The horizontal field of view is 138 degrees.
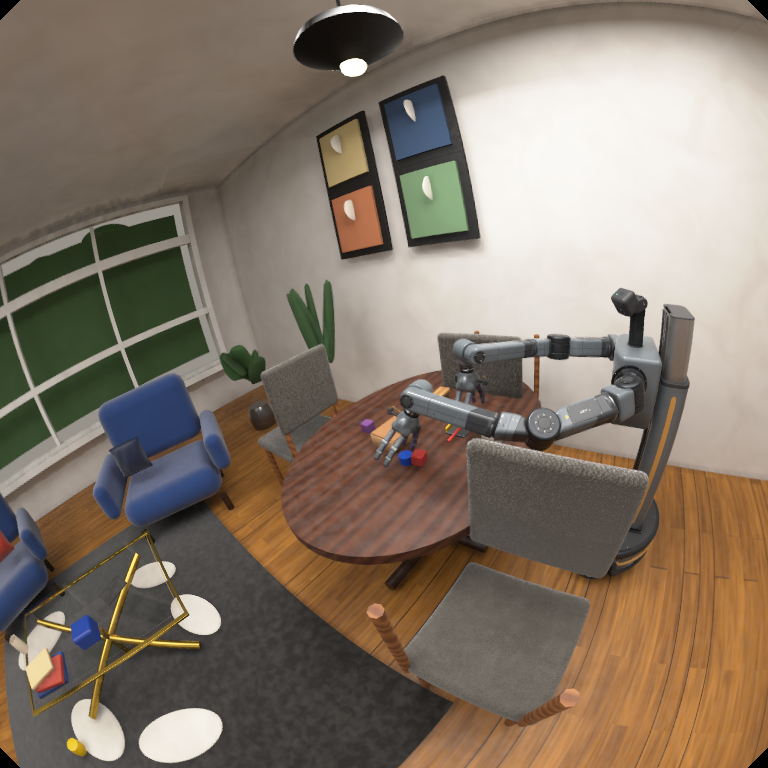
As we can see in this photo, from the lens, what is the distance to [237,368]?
296.1 centimetres

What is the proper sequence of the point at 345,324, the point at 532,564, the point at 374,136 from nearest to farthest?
1. the point at 532,564
2. the point at 374,136
3. the point at 345,324

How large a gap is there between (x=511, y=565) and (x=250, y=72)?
3.470m

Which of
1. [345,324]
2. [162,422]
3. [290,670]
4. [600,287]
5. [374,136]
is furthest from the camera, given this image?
[345,324]

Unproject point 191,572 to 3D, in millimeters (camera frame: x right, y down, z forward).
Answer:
(-1266, 1240, 1573)

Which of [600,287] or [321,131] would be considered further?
[321,131]

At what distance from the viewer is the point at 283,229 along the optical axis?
119.74 inches

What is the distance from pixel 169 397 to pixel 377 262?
79.98 inches

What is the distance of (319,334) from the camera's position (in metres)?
2.475

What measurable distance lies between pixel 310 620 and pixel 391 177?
9.488ft

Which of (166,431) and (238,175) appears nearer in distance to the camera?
(166,431)

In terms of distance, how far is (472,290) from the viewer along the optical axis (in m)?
2.111

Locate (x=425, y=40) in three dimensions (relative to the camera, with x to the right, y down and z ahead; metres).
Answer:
(0.286, -2.368, 1.260)

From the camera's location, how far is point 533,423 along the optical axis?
2.726ft

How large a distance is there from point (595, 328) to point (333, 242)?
7.445ft

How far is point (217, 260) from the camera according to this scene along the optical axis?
3780 millimetres

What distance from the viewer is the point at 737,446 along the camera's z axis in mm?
1160

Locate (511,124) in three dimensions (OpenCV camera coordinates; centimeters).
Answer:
(77.7, -158.2, 138.0)

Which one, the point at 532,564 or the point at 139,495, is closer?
the point at 532,564

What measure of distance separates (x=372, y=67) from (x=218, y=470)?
3.337 m

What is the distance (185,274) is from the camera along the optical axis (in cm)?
367.8

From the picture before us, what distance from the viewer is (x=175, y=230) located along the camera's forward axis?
3.411 meters

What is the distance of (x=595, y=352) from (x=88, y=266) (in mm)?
4575
